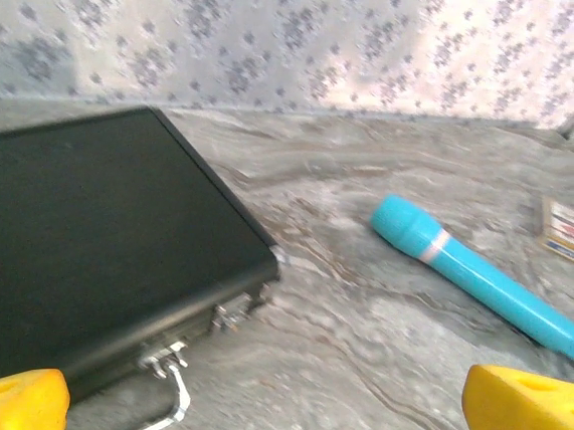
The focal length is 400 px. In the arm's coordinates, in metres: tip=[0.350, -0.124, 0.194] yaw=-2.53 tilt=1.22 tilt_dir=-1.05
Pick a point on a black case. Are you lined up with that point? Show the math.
Black case: pixel (72, 231)
Spot straight below the gripper: below the image
Offset right in the image ≈ -0.096 m
Offset up in the image ≈ 0.137 m
Image right, in the arm's axes = (cos(yaw), sin(yaw)) = (cos(-2.53), sin(-2.53)) = (-0.819, -0.574)
Image up, in the arm's axes = (-sin(yaw), cos(yaw)) = (0.574, -0.819)
Move = offset right × image right + offset up × image up = -0.096 × (-0.819, -0.574) + 0.137 × (0.574, -0.819) = (0.157, -0.057) m
Target = tip + move = (0.350, -0.124) + (0.157, -0.057) = (0.507, -0.181) m
Length of the move = √(0.157² + (-0.057)²) = 0.167 m
Lined up (within 0.02 m)? 0.167 ≥ 0.02, so no
